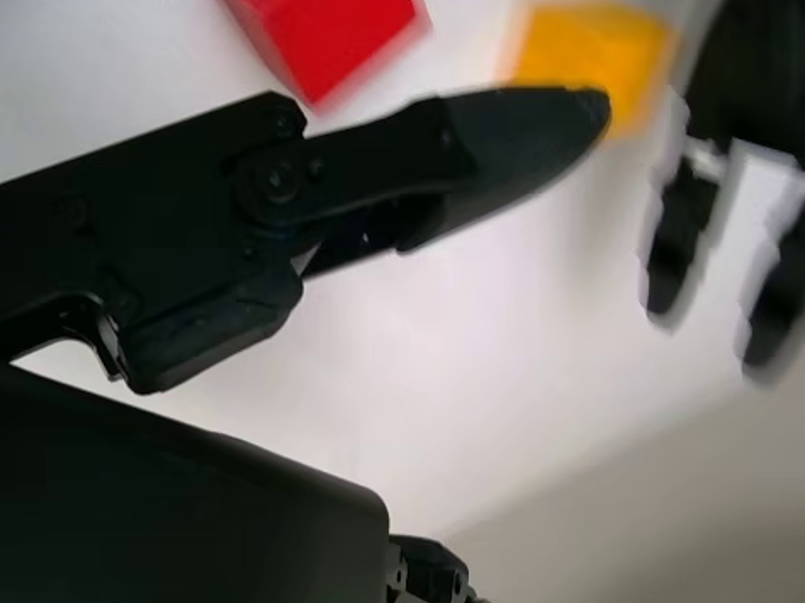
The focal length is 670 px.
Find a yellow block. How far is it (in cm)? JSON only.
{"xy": [607, 45], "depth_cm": 27.1}
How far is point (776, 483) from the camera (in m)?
1.124
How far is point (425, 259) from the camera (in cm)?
39.2
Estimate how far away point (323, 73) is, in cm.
21.2
